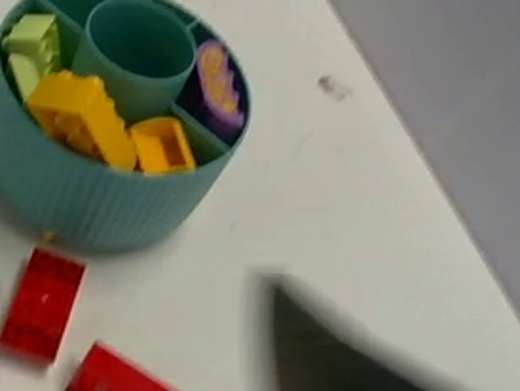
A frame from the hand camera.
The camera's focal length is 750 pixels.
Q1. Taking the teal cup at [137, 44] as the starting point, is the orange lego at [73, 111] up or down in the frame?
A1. Down

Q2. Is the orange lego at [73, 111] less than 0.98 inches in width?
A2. No

